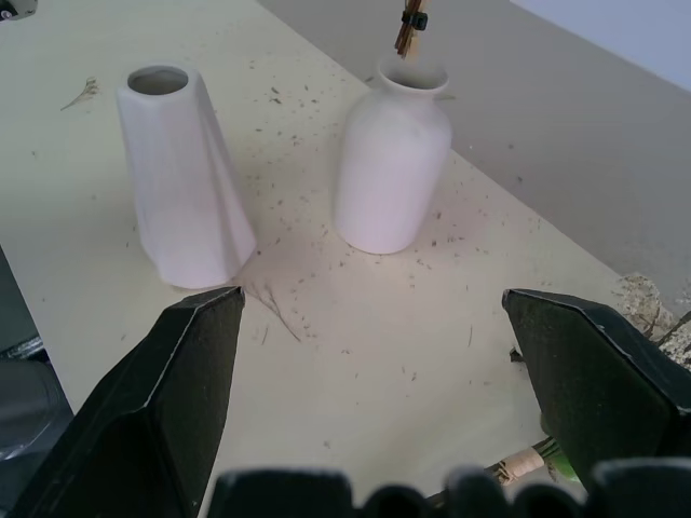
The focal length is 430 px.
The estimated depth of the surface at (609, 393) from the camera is 68 mm.
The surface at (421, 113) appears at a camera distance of 269 mm.
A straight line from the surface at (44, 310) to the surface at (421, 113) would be 285 mm long.
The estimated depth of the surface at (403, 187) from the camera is 302 mm.
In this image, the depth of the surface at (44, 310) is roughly 291 mm.
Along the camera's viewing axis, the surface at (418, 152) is 283 mm out.
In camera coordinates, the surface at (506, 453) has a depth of 273 mm.
